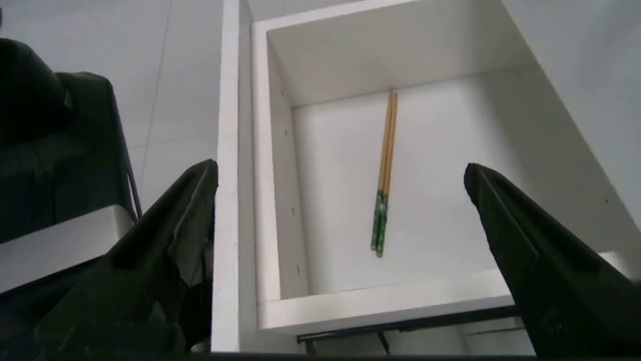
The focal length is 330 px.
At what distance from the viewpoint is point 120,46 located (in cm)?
129.9

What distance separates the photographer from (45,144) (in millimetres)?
358

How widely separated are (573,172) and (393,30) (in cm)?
27.3

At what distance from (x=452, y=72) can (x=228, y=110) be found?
1.063 ft

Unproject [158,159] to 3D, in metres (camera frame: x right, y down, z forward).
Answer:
(-0.488, -0.057, 1.005)

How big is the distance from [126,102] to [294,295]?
1.14 m

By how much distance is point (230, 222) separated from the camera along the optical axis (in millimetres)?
228

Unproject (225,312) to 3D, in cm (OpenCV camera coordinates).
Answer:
(-5.5, 8.0, 19.6)

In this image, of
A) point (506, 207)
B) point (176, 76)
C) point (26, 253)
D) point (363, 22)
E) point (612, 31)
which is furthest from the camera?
point (176, 76)

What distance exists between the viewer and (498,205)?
0.346ft

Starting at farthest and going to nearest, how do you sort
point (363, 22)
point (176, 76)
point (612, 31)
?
point (176, 76) > point (363, 22) > point (612, 31)

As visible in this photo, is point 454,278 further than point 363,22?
No

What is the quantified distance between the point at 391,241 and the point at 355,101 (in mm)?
213

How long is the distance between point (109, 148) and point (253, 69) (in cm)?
17.7

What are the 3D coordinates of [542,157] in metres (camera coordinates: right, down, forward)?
(0.276, -0.025, 0.398)

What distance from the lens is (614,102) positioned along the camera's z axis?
7.51 inches

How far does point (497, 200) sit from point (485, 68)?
41.3 centimetres

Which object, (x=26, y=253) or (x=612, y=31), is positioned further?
(x=26, y=253)

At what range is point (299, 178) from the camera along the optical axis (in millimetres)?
436

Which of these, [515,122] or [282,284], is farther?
[515,122]

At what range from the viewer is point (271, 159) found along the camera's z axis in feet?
0.97

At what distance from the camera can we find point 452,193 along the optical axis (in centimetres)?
39.6

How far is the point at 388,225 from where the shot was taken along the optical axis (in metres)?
0.39
